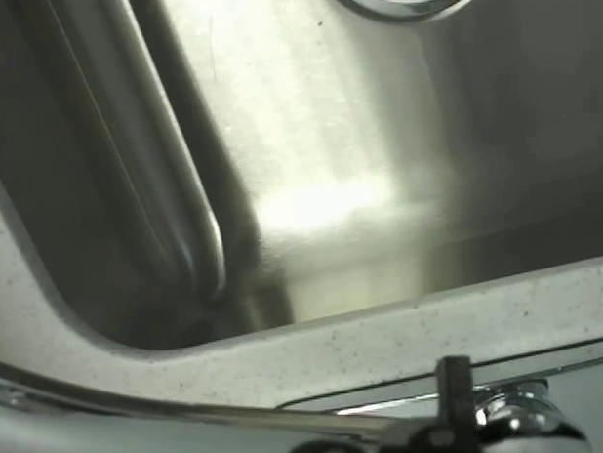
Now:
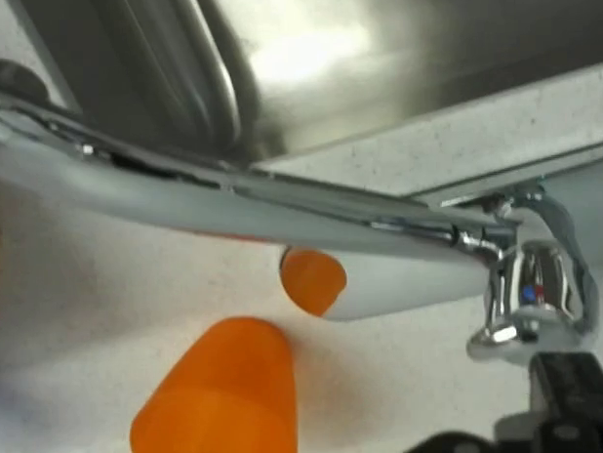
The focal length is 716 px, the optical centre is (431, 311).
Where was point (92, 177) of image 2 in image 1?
[6, 424]
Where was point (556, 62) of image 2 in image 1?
[554, 246]
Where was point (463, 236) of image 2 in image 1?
out of view
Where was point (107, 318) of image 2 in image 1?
out of view
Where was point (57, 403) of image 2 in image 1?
out of view
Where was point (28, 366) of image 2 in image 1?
out of view
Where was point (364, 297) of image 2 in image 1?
out of view
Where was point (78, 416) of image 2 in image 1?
out of view
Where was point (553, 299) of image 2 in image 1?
out of view
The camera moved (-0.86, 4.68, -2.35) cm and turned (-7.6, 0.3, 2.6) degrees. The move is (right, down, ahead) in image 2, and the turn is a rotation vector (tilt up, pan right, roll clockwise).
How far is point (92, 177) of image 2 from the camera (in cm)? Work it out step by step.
Match in image 1: (6, 424)
Lens distortion: small
Corrected for the turn = (6, 424) rotated by (7.6, -0.3, -2.6) degrees = (10, 347)
Disparity in y = 347 - 177 = 170 px
Pixels from centre = 347 - 311 = 36 px
Depth = (focal length × move down - pixels from centre × move ahead) / disparity = (716 × 4.68 - 36 × (-2.35)) / 170 = (3350.88 - (-84.6)) / 170 = 3435.48 / 170 = 20.2 cm
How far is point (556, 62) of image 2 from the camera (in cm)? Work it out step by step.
Match in image 1: (554, 246)
Lens distortion: small
Corrected for the turn = (554, 246) rotated by (7.6, -0.3, -2.6) degrees = (547, 143)
Disparity in y = 143 - 62 = 81 px
Pixels from centre = 143 - 311 = -168 px
Depth = (focal length × move down - pixels from centre × move ahead) / disparity = (716 × 4.68 - (-168) × (-2.35)) / 81 = (3350.88 - 394.8) / 81 = 2956.08 / 81 = 36.5 cm
